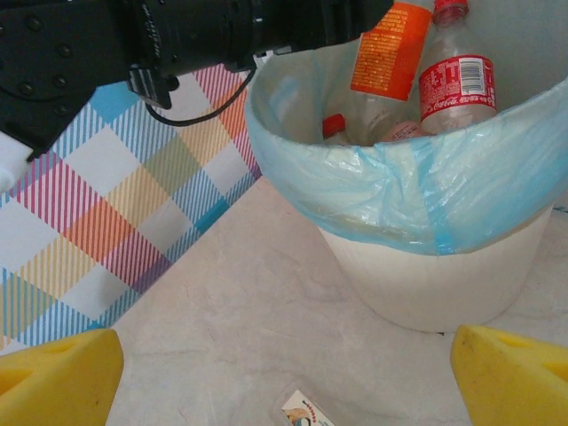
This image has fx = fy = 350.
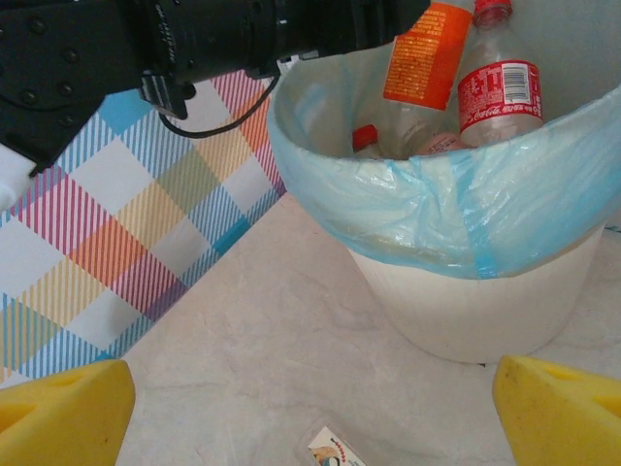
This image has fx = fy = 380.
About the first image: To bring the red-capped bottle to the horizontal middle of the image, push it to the left.
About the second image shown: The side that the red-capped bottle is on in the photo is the right.
